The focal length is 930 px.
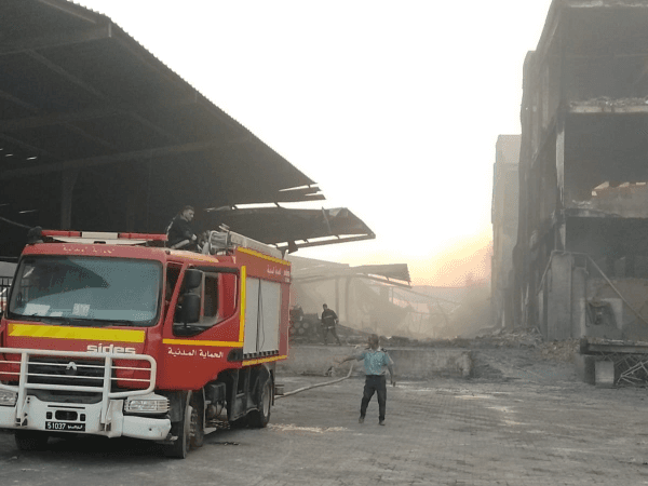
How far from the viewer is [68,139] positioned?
22.0m

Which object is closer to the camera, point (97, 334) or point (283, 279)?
point (97, 334)

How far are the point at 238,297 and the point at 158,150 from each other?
12197mm

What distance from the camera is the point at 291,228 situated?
30.7m

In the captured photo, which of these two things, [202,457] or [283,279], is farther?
[283,279]

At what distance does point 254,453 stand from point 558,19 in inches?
1354

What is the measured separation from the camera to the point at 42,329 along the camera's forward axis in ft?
33.9

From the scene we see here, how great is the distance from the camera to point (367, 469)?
10516 mm

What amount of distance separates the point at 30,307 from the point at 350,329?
119ft

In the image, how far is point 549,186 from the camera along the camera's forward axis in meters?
44.8

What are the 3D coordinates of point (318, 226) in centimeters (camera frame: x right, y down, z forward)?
(-19, -54, 3005)

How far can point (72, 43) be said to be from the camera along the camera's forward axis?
14.7 metres

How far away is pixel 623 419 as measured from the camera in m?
17.0

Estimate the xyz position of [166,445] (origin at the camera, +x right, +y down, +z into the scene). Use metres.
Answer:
(-1.87, 2.41, 11.09)

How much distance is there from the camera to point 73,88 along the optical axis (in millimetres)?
17828

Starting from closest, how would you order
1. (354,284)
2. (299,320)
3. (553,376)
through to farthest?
(553,376) → (299,320) → (354,284)

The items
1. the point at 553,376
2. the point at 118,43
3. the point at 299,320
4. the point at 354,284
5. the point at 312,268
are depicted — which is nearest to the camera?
the point at 118,43

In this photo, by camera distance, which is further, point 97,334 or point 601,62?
point 601,62

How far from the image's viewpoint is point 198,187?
28734 mm

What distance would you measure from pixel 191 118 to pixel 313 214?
8.19m

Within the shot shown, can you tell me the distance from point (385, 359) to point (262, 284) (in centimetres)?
259

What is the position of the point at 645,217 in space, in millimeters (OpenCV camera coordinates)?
(12975, -1025, 37563)

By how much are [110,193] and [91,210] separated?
257 cm
